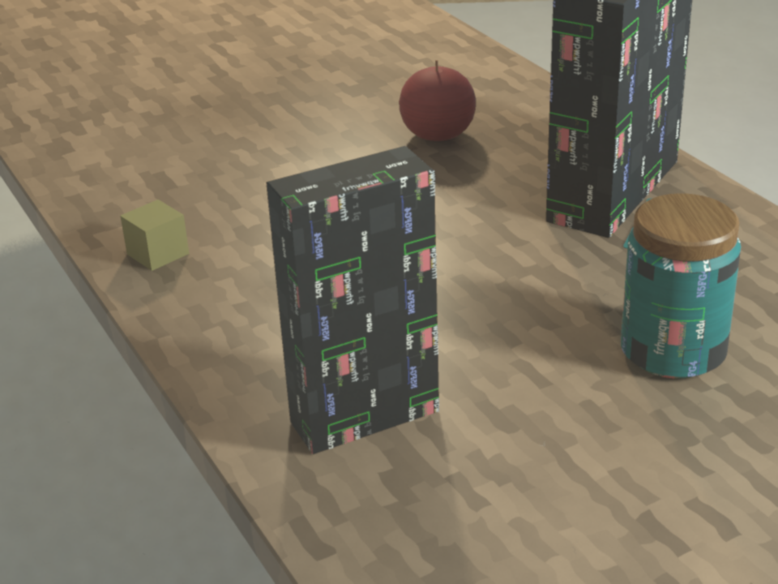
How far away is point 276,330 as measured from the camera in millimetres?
970

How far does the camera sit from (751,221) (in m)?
1.076

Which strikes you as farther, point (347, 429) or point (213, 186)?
point (213, 186)

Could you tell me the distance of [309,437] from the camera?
84.3 cm

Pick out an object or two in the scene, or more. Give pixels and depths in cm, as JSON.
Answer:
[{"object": "jar", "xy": [680, 285], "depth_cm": 85.5}, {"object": "box", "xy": [356, 295], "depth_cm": 80.1}]

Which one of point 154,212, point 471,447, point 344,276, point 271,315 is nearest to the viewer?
point 344,276

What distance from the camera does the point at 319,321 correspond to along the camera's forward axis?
798 mm

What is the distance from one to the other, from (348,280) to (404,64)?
0.625m

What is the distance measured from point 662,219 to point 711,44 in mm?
2277

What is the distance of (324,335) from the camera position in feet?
2.640

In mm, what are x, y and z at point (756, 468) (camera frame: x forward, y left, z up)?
(823, -232, -111)

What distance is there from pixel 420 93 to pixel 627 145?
0.730 ft

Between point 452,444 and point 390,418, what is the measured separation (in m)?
0.045

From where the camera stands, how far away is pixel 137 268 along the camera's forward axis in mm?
1050

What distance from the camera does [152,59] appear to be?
140.7 cm

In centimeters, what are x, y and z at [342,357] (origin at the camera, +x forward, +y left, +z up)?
(82.0, 2.9, -4.1)

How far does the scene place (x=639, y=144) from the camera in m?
1.066

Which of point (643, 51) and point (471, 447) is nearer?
point (471, 447)
